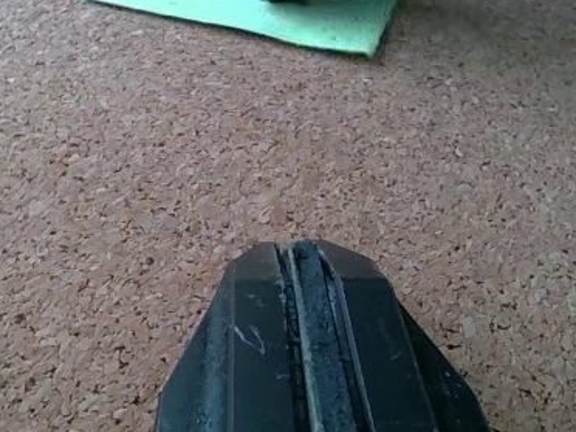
(1) What's the range from the camera to the spot at 302,144 in centimetres?
Solution: 13.4 centimeters.
(2) The spot at 425,308 or the spot at 123,98, which one's closer?
Solution: The spot at 425,308.
(3) Which is further into the scene, the spot at 553,279 or the spot at 59,53?
Solution: The spot at 59,53.
(4) From this vantage point, how far off is the spot at 65,279 in centimetres?
Solution: 10.7 centimeters.
(5) How distant is the spot at 65,279 from the spot at 123,98 in centimetres?
Solution: 5.1 centimeters.
(6) Let me know whether the spot at 479,203 is farther from the camera than 10 centimeters.
Solution: Yep.
